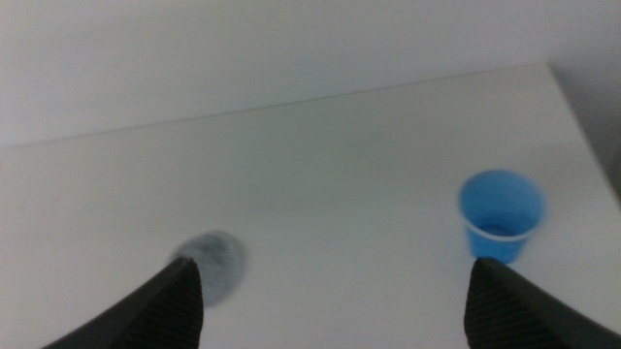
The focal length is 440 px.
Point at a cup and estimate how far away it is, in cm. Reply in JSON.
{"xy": [502, 215], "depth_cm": 41.7}
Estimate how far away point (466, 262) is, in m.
0.426
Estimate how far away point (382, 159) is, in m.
0.528
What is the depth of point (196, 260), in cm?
49.7
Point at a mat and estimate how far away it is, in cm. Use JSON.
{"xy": [214, 267], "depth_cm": 48.4}
